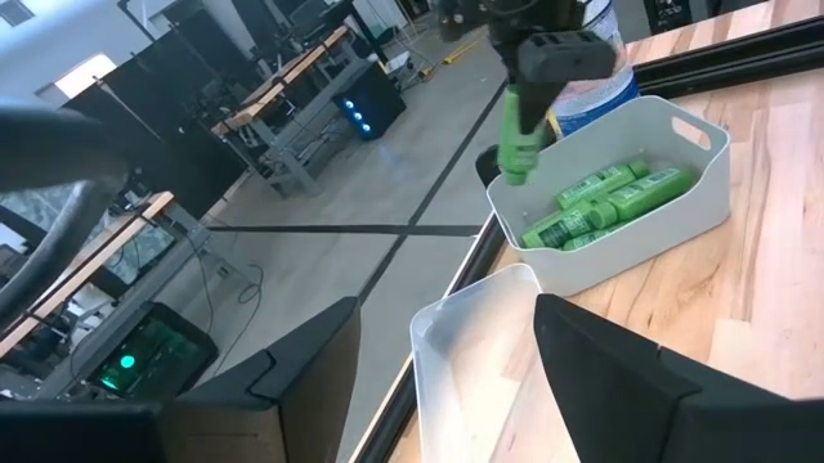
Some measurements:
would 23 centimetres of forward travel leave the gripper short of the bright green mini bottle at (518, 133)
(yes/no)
Yes.
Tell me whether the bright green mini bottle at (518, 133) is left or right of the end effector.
Right.
